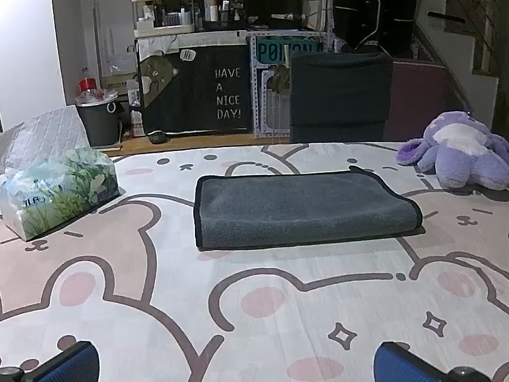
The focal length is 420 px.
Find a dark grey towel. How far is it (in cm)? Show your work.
Location: (242, 212)
Endpoints: (194, 214), (410, 200)
Apparent size = sqrt((410 - 194)**2 + (214 - 200)**2) = 216 px
Real size ~ 29.7 cm
Distance = focal length * real size / apparent size = 420 * 29.7 / 216 = 57.8 cm
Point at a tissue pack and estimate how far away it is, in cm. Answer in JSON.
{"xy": [56, 189], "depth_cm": 54.4}
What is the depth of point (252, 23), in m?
2.24
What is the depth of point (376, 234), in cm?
52.0
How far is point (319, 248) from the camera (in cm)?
50.9
